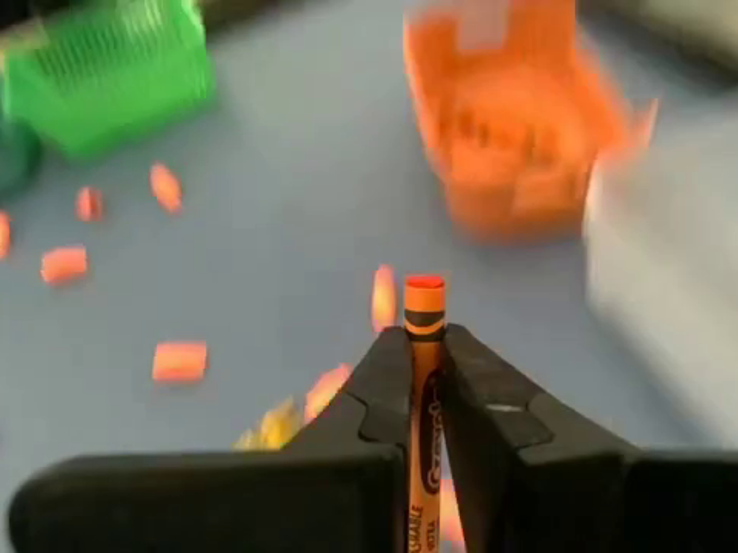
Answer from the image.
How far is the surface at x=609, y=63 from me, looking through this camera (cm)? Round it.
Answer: 35 cm
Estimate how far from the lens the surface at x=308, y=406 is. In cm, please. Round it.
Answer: 24 cm
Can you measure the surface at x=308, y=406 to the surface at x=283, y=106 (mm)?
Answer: 253 mm
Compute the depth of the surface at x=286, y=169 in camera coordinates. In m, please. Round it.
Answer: 0.35 m
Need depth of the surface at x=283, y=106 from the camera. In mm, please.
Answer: 394 mm
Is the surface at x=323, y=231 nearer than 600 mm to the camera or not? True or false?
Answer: true
